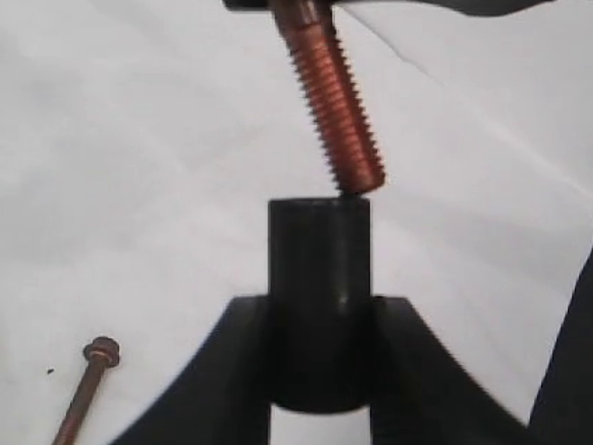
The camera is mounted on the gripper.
<question>What is the distance between the camera and the black sleeve at (321, 275) (millimetres)?</question>
<answer>Around 113 millimeters.</answer>
<question>From where the camera is, is the surface at (143, 134) the more distant one compared to the surface at (216, 10)?</question>
<answer>No.</answer>
<question>Would the surface at (426, 219) be more than 500 millimeters from the camera in this shot?</question>
<answer>Yes.</answer>
<question>What's the depth of the surface at (592, 127) in this frame (millimetres)?</question>
<answer>Around 700 millimeters.</answer>
<question>Can you tell how far the surface at (513, 244) is from the camera (millimetres)?</question>
<answer>Around 629 millimeters.</answer>
<question>The surface at (470, 52) closer than 500 millimeters to the lens?</question>
<answer>No.</answer>
<question>Give the depth of the surface at (386, 32) relative to the camera. Measure in millimetres.</question>
<answer>Around 798 millimeters.</answer>
